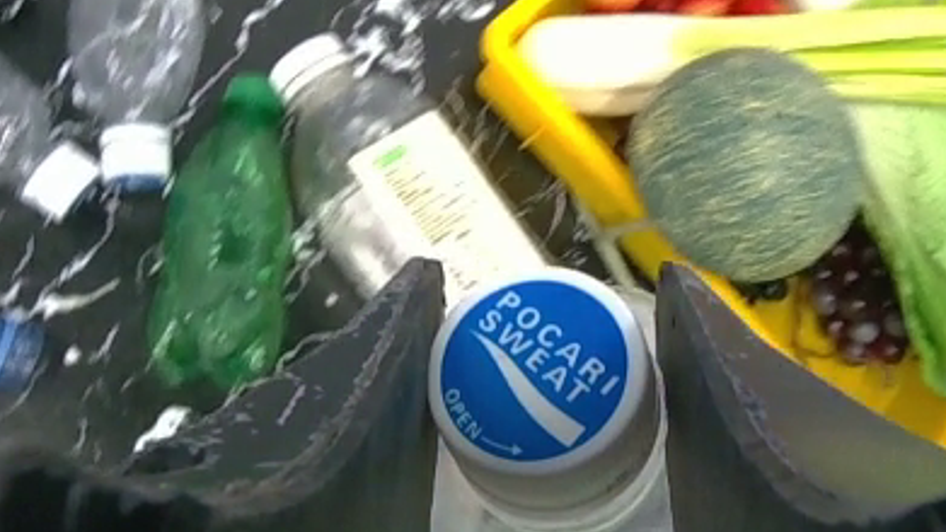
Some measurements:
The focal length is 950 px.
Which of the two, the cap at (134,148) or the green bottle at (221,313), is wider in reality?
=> The green bottle.
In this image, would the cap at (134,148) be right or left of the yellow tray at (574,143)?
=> Left.
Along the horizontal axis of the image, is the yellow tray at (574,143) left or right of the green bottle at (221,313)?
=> Right.
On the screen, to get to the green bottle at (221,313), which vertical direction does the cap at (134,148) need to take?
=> Down.
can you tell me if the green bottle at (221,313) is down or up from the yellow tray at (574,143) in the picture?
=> Down.
